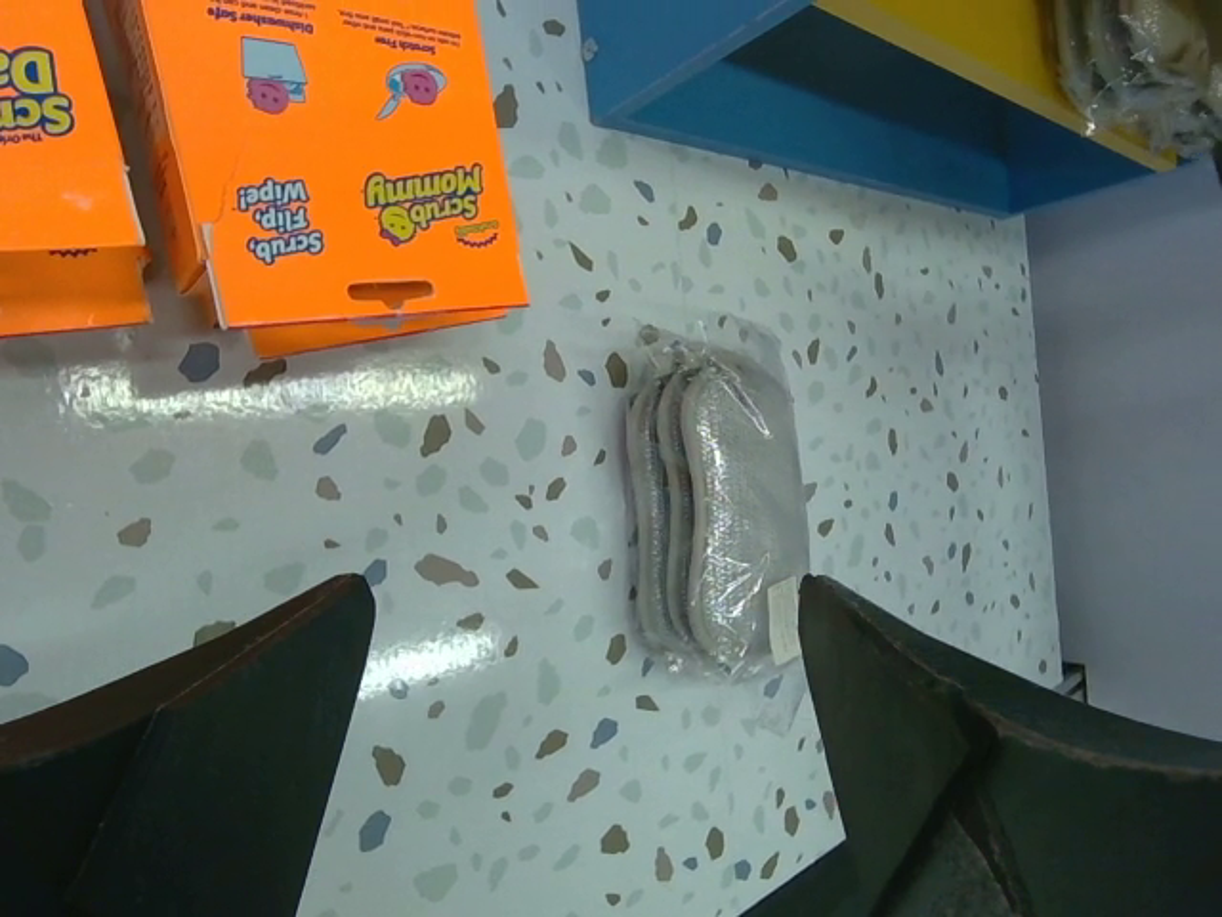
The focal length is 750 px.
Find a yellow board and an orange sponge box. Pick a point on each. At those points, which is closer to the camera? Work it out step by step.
Yellow board: at (995, 42), depth ~ 38.0 cm
Orange sponge box: at (333, 182), depth ~ 21.8 cm
Compare the depths: 21.8 < 38.0
Closer: orange sponge box
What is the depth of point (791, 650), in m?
0.381
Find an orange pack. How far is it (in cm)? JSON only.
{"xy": [69, 224], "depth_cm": 17.6}
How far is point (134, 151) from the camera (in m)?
0.238
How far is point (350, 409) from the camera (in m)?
0.302
